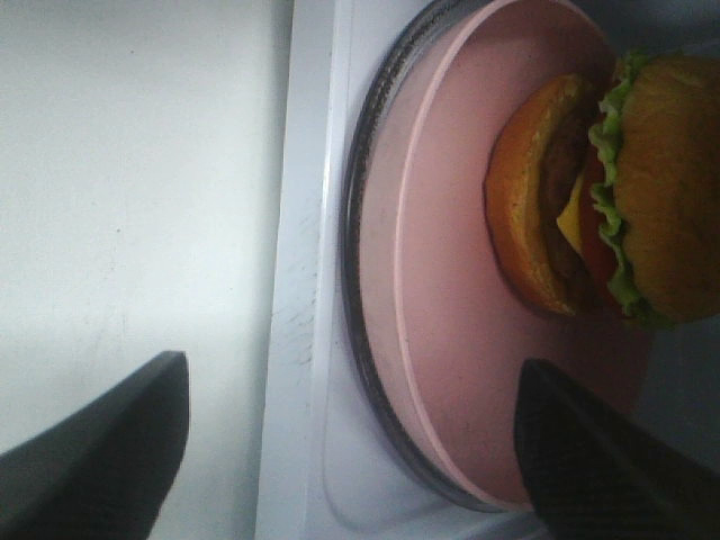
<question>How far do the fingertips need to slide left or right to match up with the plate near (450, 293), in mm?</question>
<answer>About 40 mm to the right.</answer>
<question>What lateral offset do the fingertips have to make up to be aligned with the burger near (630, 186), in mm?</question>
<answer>Close to 94 mm to the right.</answer>
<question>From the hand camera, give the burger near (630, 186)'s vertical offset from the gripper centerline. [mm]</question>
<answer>Nudge it 23 mm up.</answer>
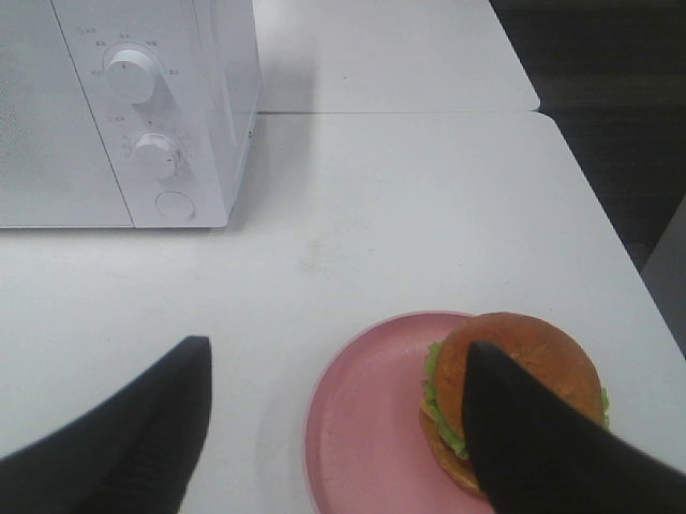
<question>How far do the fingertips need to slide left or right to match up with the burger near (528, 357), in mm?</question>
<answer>About 115 mm to the right.</answer>
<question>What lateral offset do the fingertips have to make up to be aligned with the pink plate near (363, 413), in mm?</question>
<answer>Close to 20 mm to the right.</answer>
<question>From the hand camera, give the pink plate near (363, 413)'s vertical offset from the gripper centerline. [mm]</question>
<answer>Nudge it 197 mm down.</answer>
